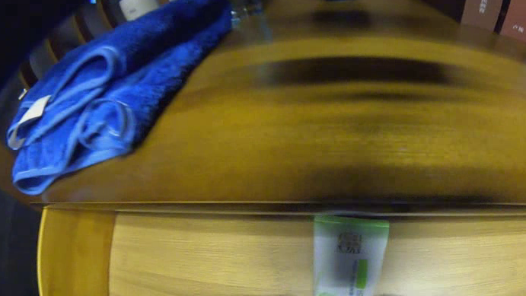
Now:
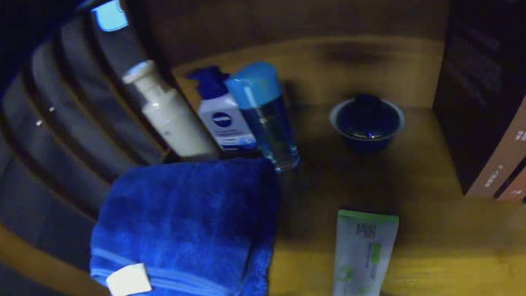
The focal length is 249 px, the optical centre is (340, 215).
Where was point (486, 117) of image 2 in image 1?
out of view
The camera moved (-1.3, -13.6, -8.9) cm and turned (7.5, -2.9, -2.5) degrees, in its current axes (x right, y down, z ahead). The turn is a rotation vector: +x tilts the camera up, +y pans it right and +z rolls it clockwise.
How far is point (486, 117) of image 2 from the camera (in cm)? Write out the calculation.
Match in image 1: out of view, so can't triangulate
Estimated depth ≈ 16.5 cm
